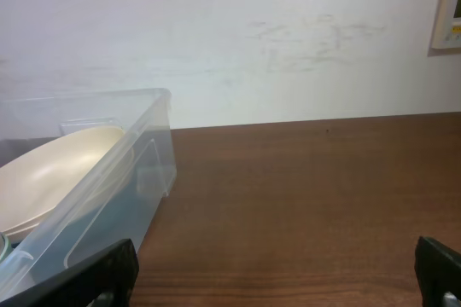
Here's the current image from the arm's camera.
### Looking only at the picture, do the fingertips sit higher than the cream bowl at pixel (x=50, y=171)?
No.

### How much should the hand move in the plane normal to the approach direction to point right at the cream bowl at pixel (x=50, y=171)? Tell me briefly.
Go 0.327 m left and 0.123 m down.

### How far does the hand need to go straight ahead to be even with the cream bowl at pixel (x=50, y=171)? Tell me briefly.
Around 0.284 m to go.

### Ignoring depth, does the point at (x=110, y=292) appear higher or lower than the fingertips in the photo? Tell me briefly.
The point at (x=110, y=292) is lower in the photo.

